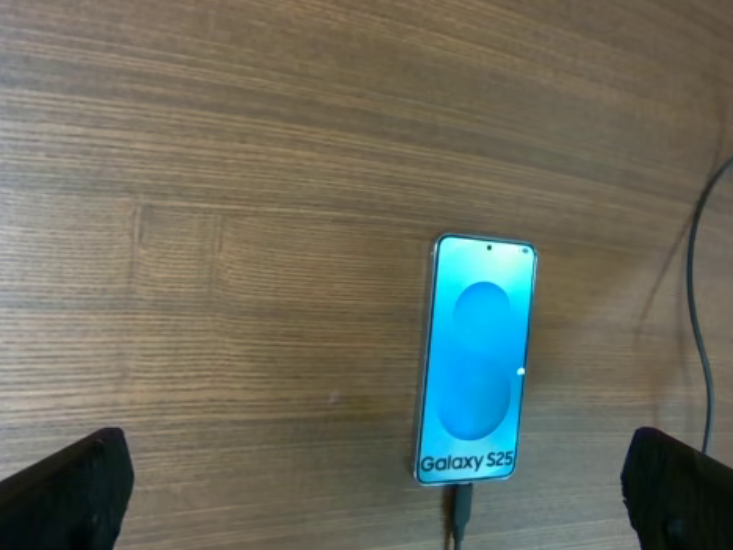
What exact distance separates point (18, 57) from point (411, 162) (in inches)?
7.52

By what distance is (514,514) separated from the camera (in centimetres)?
32.6

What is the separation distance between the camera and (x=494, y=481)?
0.320 m

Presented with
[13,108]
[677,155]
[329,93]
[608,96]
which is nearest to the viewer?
[13,108]

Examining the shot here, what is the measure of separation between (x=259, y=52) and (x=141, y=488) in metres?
0.222

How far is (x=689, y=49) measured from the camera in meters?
0.366

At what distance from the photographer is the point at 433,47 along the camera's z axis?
29.2 centimetres

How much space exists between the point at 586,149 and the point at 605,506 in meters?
0.251

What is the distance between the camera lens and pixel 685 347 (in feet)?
1.238

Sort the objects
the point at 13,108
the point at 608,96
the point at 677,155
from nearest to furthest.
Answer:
1. the point at 13,108
2. the point at 608,96
3. the point at 677,155

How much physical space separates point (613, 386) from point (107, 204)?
0.335m

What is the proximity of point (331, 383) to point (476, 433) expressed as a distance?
0.316 feet

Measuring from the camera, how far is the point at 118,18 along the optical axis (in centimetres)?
23.5

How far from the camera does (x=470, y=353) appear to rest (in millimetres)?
300

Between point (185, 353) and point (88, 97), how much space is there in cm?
12.6

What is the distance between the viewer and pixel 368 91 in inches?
10.98

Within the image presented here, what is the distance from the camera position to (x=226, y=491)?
260 mm

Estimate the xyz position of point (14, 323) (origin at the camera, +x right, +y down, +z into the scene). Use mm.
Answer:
(-154, 21, 225)

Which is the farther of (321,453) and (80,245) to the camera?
(321,453)

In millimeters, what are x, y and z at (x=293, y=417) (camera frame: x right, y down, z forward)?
(-39, 76, 271)

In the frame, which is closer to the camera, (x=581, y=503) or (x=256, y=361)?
(x=256, y=361)

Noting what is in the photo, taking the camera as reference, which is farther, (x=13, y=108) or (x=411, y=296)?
(x=411, y=296)

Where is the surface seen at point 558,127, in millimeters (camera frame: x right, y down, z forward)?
(125, -96, 326)
